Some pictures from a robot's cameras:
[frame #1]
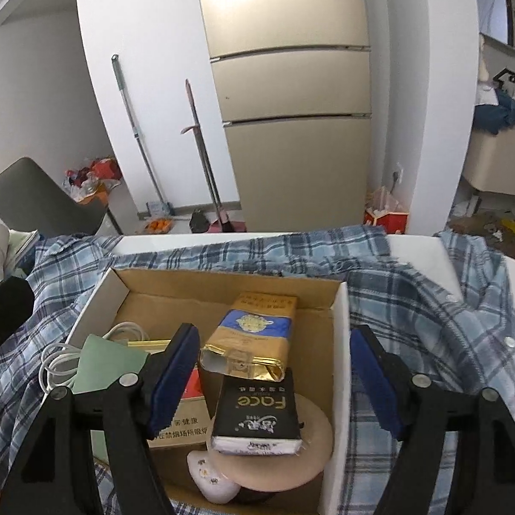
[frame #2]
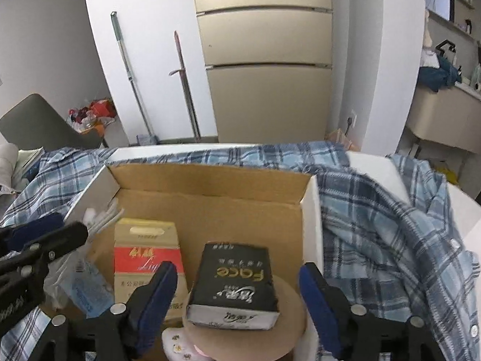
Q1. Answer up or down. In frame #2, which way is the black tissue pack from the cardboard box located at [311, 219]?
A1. down

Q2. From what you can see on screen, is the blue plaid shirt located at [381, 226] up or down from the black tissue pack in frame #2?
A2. up

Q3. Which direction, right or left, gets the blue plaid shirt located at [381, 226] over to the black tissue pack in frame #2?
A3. left

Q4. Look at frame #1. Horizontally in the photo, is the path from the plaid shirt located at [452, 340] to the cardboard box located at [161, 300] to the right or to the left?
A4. left

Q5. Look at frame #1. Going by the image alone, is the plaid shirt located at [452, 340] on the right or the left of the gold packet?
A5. right

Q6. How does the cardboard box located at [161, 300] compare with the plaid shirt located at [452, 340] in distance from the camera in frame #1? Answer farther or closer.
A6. farther

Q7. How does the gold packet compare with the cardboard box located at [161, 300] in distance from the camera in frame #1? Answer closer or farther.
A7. closer

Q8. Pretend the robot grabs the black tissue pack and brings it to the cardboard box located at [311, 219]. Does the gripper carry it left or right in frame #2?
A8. right

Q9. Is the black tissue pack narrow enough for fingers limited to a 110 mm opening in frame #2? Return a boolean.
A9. true

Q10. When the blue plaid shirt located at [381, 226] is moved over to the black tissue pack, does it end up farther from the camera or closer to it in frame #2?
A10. closer

